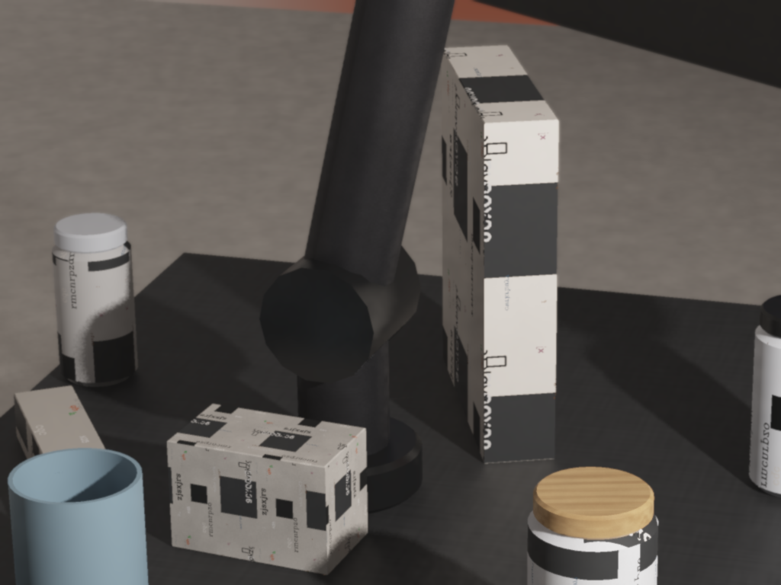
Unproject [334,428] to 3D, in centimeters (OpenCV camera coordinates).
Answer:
(-3.8, 9.2, 161.0)

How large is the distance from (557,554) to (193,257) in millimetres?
863

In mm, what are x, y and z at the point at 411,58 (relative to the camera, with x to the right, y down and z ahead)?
(14, -152, 1553)

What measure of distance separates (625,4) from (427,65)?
432.0 cm

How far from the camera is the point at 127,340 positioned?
1.881 m

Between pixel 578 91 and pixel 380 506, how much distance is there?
3.870m

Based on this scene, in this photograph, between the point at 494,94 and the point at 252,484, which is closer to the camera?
the point at 252,484

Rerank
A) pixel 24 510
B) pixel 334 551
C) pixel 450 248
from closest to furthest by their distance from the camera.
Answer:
pixel 24 510 → pixel 334 551 → pixel 450 248

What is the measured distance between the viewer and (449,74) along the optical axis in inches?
70.97

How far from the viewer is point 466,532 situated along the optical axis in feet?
5.373

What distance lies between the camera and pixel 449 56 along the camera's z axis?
1.815 m

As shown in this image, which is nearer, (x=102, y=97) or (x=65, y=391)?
(x=65, y=391)

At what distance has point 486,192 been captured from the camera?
1.668 metres

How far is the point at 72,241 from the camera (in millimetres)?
1841

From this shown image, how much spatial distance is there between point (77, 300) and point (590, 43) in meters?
4.122

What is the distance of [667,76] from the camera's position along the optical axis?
5.572 meters

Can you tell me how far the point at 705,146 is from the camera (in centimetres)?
505.7
